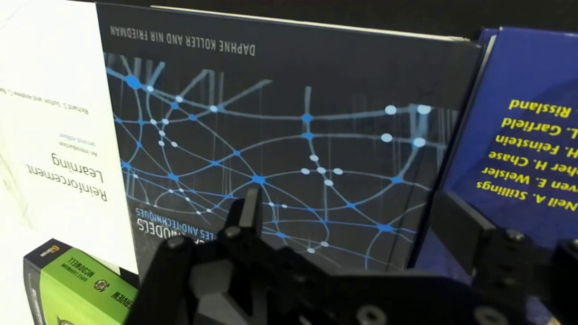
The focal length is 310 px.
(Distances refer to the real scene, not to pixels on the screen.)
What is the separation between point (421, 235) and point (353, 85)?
0.092 metres

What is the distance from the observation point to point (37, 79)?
0.826 feet

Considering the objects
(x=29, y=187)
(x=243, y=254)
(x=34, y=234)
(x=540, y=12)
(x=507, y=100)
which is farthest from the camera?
(x=34, y=234)

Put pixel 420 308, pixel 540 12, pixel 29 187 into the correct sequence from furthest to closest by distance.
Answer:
pixel 29 187 → pixel 540 12 → pixel 420 308

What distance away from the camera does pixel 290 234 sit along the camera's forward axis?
0.685 feet

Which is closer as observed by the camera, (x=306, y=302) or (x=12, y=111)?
(x=306, y=302)

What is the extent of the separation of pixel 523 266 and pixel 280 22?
143 millimetres

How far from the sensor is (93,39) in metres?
0.215

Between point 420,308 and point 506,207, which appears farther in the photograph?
point 506,207

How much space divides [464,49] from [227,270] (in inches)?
5.24

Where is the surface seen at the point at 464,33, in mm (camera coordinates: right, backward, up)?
(97, -173, 71)

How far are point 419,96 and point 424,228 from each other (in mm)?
73

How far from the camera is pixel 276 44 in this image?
0.164m

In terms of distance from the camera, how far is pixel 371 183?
0.575ft

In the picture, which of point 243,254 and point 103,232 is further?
point 103,232

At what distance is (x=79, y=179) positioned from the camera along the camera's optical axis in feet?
0.933

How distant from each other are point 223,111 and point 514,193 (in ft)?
0.523

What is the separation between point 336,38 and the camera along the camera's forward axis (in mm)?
153

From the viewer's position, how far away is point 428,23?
0.579ft

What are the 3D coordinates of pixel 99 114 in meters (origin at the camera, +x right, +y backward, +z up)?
(-0.149, -0.242, 0.038)

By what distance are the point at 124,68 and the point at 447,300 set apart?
0.713 ft

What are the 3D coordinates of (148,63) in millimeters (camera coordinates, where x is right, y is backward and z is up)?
(-89, -196, 63)

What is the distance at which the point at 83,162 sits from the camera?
27.2cm
